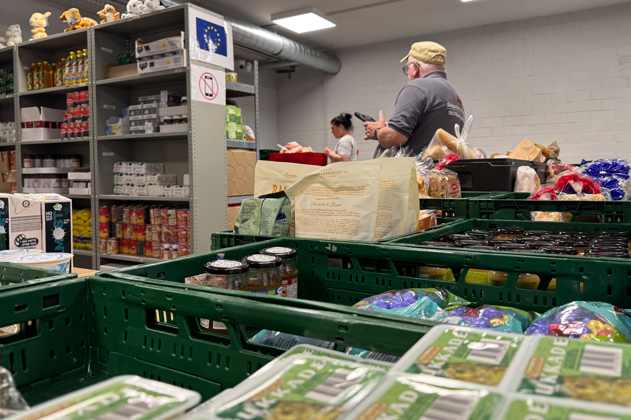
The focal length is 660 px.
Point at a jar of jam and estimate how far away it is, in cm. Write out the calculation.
Position in the image: (223, 281)
Edge pixels: (210, 331), (231, 260)
Span in pixels = sqrt((231 - 210)^2 + (331 - 260)^2) = 74 px
True span: about 11.5 cm
Depth = focal length * true span / span in pixels = 660 * 11.5 / 74 = 102.6 cm
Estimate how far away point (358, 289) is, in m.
1.25
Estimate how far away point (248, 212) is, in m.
1.49
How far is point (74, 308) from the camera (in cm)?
92.0
